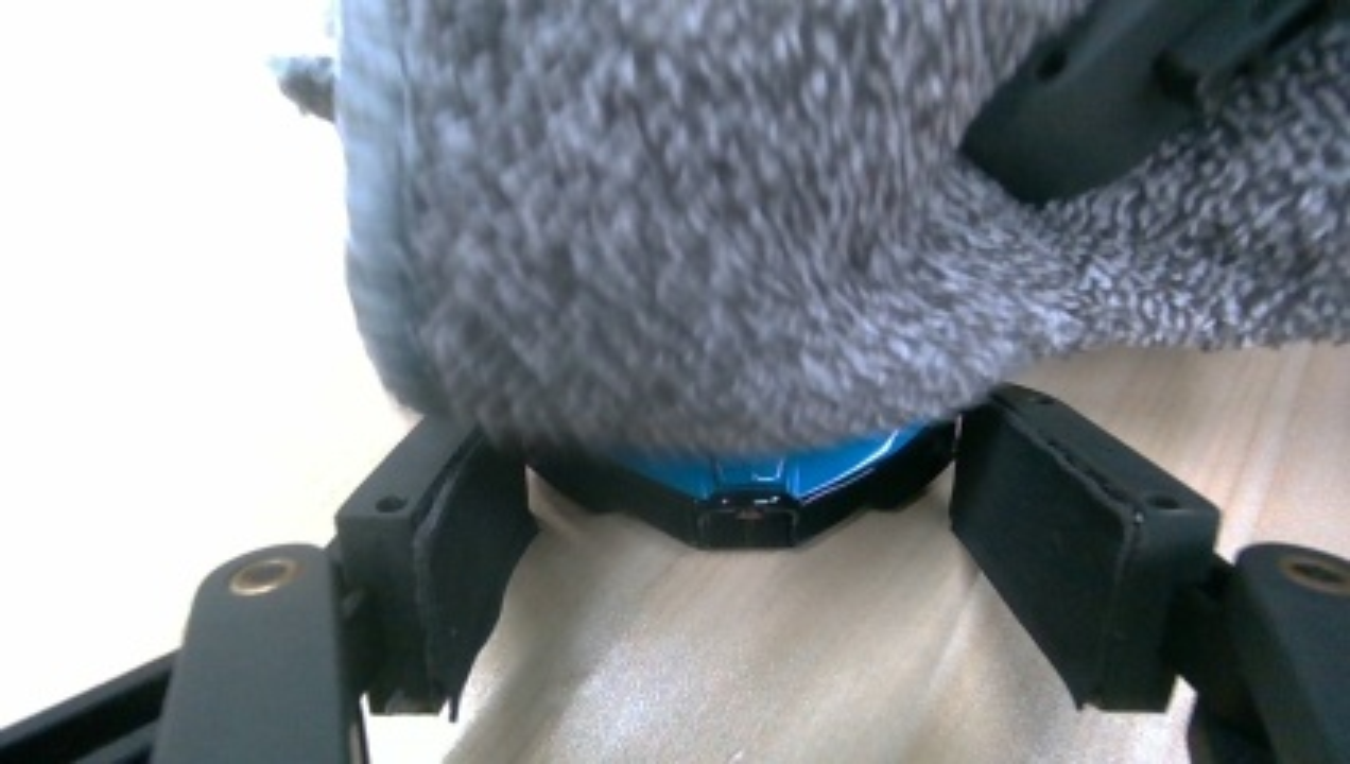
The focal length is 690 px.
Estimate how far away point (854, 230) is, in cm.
6.6
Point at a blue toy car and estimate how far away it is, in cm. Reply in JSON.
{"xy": [762, 501], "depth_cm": 8.7}
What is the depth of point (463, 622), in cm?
6.9
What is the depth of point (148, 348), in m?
0.12
